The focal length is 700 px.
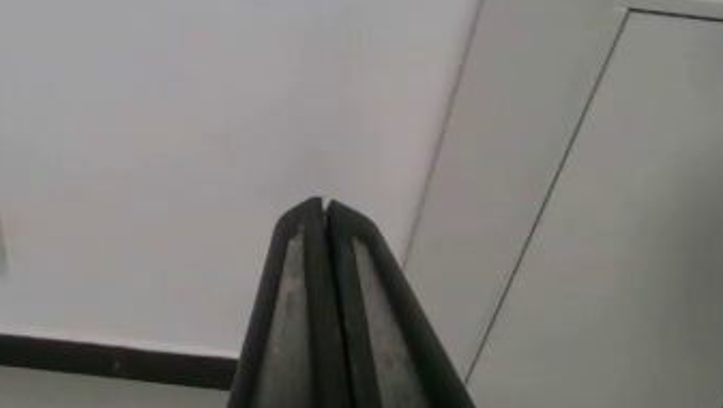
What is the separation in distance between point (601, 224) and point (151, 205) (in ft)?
1.636

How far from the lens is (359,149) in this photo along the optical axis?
76.3cm

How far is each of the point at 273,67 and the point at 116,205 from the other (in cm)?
25.2

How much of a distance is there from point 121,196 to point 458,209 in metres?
0.378

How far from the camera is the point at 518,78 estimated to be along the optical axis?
1.827ft

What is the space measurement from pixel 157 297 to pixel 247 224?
172 mm

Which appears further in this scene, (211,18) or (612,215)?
(211,18)

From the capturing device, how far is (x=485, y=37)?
0.647m

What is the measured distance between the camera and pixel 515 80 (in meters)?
0.562

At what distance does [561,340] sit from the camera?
22.23 inches

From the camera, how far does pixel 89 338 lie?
91.6 cm

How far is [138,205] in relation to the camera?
79.2 cm

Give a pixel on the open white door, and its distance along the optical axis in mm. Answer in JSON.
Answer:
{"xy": [700, 245], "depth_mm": 514}

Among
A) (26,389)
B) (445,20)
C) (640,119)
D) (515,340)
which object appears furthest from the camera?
(26,389)

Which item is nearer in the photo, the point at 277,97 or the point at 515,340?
the point at 515,340

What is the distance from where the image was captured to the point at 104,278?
0.855m

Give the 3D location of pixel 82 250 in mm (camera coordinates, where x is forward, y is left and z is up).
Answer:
(827, 340, -55)

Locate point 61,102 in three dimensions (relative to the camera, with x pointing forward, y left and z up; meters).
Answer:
(0.710, 0.312, 0.107)
